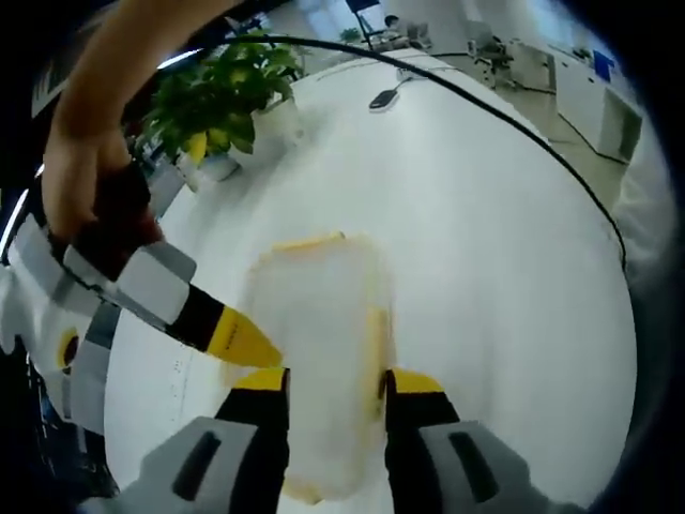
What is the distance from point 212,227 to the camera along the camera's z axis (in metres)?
0.421

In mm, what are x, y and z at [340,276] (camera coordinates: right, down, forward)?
(1, 12, 236)

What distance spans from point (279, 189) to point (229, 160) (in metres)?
0.258

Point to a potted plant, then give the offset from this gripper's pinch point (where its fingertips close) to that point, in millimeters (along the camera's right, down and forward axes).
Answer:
(229, 91), offset (-196, -365, 157)

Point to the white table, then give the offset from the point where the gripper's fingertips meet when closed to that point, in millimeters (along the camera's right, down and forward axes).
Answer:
[503, 268], offset (155, -48, 46)

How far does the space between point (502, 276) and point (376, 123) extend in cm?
37.6

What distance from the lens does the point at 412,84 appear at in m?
0.466

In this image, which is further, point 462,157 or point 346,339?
point 462,157

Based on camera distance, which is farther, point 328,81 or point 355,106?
point 328,81

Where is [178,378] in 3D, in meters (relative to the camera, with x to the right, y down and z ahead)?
(-0.250, 0.175, 0.251)

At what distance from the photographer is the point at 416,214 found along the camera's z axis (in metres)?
0.238

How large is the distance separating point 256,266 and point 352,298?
0.152 m

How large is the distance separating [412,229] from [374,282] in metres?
0.071

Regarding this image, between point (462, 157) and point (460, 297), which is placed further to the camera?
point (462, 157)

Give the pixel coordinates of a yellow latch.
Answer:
(308, 242)

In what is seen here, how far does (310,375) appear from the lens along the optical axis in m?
0.192

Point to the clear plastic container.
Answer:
(321, 311)

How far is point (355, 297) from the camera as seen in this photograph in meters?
0.217

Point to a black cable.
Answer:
(513, 121)

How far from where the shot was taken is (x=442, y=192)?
24.0cm

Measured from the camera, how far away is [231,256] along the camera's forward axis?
33.4 centimetres

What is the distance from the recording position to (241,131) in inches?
13.07
